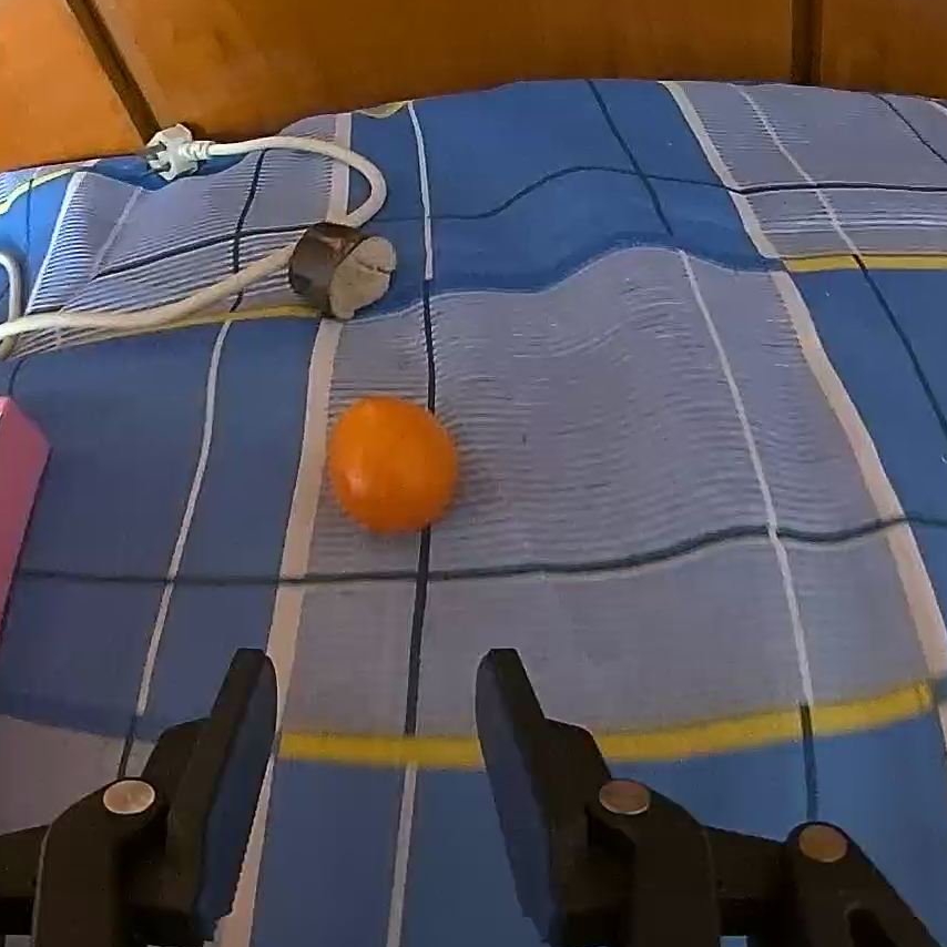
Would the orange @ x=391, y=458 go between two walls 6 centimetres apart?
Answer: Yes.
